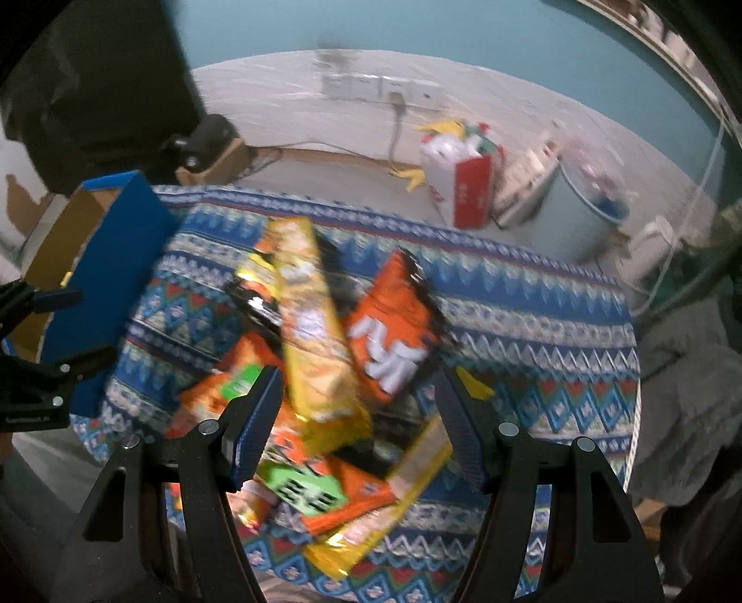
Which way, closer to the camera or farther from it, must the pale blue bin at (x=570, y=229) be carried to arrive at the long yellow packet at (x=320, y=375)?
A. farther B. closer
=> B
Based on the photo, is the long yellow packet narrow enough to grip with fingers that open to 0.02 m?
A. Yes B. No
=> B
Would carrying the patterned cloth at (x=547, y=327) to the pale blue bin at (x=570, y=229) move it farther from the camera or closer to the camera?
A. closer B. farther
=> B
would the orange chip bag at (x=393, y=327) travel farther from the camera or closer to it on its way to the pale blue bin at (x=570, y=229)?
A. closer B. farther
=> B
